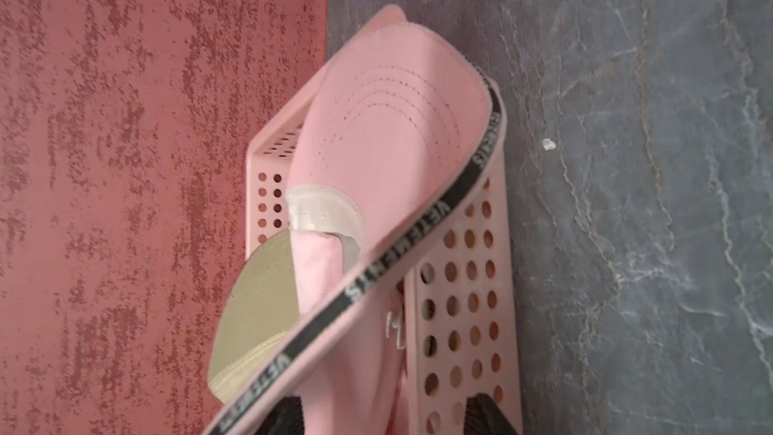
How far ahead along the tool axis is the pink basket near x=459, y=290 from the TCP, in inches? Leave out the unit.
2.8
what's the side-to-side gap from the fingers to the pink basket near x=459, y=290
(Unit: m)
right: 0.036
